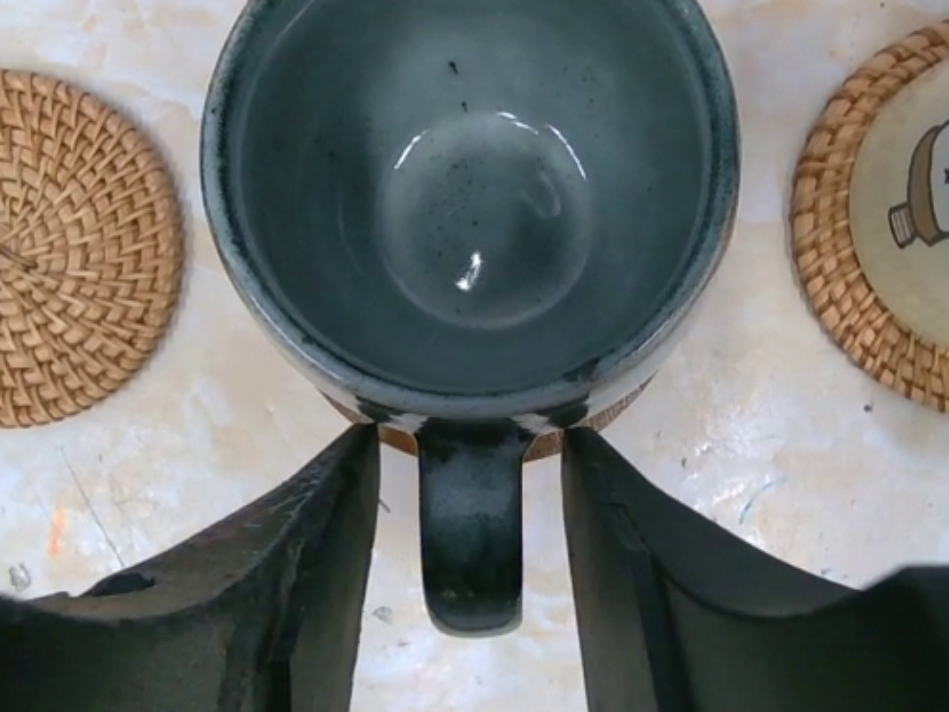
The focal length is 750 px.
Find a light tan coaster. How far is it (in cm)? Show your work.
Location: (29, 217)
Edge pixels: (31, 73), (31, 423)
Apparent size = 423 - 73 = 350 px
Real size ~ 9.5 cm
Distance = focal length * real size / apparent size = 750 * 9.5 / 350 = 20.4 cm
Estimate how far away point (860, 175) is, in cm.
19.1
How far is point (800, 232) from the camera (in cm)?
19.8
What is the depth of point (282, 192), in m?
0.118
